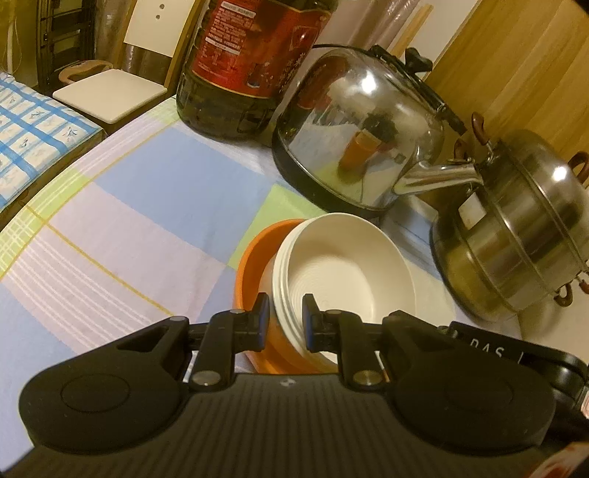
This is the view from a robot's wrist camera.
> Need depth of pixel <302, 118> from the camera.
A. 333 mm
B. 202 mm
A.
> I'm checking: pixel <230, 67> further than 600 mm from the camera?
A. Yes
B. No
B.
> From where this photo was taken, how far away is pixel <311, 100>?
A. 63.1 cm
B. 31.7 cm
B.
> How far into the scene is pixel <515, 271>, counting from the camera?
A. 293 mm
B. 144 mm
A.
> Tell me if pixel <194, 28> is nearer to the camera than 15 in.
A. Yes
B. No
B.
